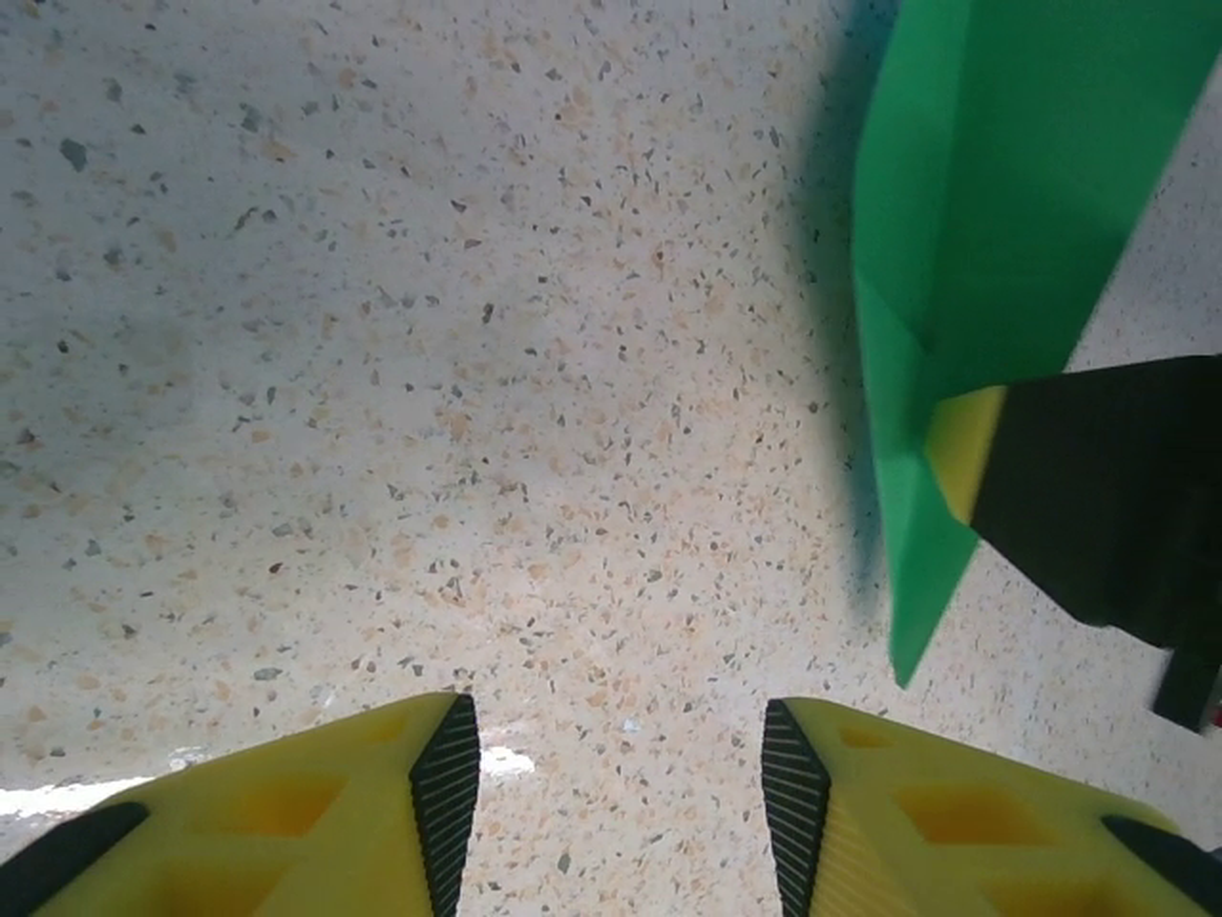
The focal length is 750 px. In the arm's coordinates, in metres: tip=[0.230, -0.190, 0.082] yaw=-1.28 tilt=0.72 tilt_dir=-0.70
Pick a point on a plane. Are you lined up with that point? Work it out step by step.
Plane: at (993, 213)
Spot straight below the gripper: (411, 595)
Gap right in the picture ≈ 0.153 m
Gap up in the picture ≈ 0.090 m
Picture right, in the arm's axes = (cos(yaw), sin(yaw)) = (cos(-1.28), sin(-1.28)) = (0.287, -0.958)
Picture up, in the arm's axes = (-sin(yaw), cos(yaw)) = (0.958, 0.287)
Move = gap right × picture right + gap up × picture up = 0.153 × (0.287, -0.958) + 0.090 × (0.958, 0.287) = (0.130, -0.121) m
Goal = tip + move = (0.230, -0.190) + (0.130, -0.121) = (0.360, -0.311) m
Length of the move = √(0.130² + (-0.121)²) = 0.178 m
Lined up (within 0.02 m)? 0.178 ≥ 0.02, so no
